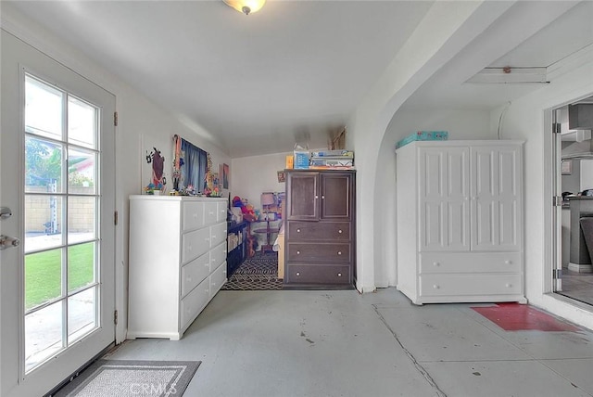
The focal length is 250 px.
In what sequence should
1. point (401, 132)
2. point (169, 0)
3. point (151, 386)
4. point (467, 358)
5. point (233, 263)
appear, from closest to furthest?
point (169, 0), point (151, 386), point (467, 358), point (401, 132), point (233, 263)

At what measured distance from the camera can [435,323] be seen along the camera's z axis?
245 centimetres

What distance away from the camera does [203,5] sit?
1.33 m

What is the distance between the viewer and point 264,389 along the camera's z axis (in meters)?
1.57

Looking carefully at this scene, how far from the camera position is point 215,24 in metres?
1.48

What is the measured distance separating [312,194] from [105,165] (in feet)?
7.56

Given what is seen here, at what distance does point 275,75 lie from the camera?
216 centimetres

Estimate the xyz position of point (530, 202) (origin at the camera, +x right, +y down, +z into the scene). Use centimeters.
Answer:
(267, 5, 283)

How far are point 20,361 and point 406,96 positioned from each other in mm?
3197

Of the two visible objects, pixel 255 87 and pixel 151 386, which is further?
pixel 255 87

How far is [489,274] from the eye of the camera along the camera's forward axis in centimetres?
285

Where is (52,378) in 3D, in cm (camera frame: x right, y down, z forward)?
(-147, 109, 150)

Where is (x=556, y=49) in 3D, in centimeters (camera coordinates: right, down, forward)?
(223, -128, 213)

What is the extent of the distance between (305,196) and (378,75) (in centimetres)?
172

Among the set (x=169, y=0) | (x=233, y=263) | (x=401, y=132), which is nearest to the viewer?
(x=169, y=0)

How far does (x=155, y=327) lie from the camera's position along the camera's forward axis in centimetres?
214

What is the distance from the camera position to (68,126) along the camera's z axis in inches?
64.4

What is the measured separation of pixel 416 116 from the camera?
3389 mm

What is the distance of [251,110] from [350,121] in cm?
155

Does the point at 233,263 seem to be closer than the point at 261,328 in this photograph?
No

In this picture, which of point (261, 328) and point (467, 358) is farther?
point (261, 328)

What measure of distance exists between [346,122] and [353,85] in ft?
4.84

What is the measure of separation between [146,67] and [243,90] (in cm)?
81
